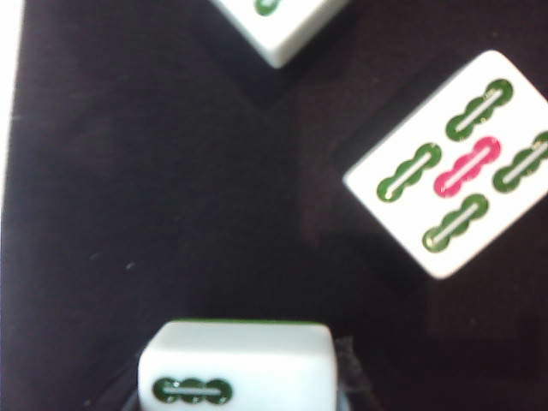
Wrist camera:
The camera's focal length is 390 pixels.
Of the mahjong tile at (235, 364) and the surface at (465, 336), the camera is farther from the surface at (465, 336).
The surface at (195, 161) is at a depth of 4.5 inches.
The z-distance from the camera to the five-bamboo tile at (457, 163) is 3.5 inches.
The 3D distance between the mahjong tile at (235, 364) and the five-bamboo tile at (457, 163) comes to 2.6 inches.
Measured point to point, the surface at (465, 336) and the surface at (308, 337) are 1.9 inches apart.
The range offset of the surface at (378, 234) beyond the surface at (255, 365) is 1.0 inches.
